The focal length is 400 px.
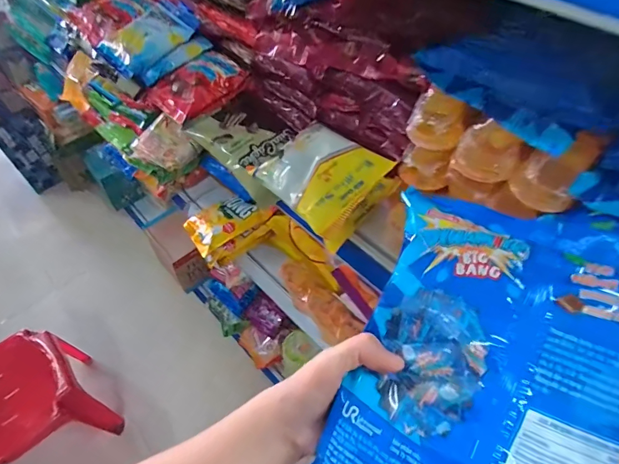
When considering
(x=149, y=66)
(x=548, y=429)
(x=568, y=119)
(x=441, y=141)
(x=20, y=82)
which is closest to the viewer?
(x=548, y=429)

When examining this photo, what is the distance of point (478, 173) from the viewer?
433mm

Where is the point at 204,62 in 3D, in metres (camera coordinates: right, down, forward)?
(-0.184, -0.294, 0.674)

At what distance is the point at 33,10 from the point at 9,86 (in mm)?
352

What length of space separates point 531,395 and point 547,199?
9.60 inches

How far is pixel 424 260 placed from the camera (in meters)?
0.249

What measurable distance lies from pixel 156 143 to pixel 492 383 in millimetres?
954

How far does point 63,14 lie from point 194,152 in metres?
0.397

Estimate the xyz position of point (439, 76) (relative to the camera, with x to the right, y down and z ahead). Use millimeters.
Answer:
(133, -159, 418)

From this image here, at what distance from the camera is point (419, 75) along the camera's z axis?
0.444 meters

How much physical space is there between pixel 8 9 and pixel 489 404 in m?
1.992

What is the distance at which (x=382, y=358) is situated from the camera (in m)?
0.254

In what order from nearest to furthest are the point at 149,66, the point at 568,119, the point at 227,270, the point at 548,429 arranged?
the point at 548,429, the point at 568,119, the point at 149,66, the point at 227,270

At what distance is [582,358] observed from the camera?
0.219 m

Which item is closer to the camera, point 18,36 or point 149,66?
point 149,66

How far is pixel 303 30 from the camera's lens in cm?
53.4

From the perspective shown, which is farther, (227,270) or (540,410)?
(227,270)

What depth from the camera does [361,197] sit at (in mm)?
489

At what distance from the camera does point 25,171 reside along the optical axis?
164.8 centimetres

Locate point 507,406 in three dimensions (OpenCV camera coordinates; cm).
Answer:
(10.6, 9.4, 22.2)

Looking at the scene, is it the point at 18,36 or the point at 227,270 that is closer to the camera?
the point at 227,270

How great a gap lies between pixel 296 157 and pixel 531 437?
1.318 feet

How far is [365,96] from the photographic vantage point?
1.720 feet
